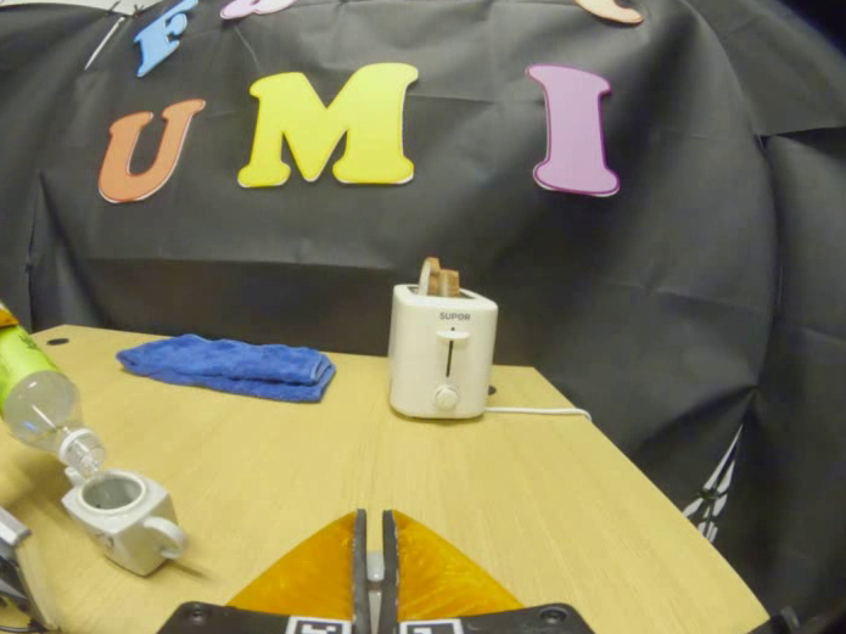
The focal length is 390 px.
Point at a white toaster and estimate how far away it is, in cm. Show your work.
Pixel: (443, 349)
Opposite edges: (388, 347), (492, 358)
Apparent size = sqrt((492 - 388)^2 + (358 - 347)^2) = 105 px
Actual size ≈ 13.0 cm
Depth = focal length * actual size / apparent size = 390 * 13.0 / 105 = 48.3 cm
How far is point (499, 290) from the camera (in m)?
0.650
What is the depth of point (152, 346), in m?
0.589
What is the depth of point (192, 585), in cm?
18.3
